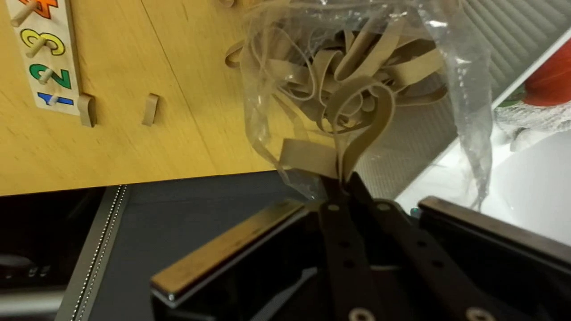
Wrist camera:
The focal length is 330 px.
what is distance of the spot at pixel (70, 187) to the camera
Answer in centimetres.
56.7 centimetres
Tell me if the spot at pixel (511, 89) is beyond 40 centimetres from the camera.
no
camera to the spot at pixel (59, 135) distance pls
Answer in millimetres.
469 millimetres
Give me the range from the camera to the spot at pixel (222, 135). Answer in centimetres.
47.3 centimetres
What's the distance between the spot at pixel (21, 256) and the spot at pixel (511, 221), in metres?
1.857 metres
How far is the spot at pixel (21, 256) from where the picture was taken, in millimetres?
1483 millimetres
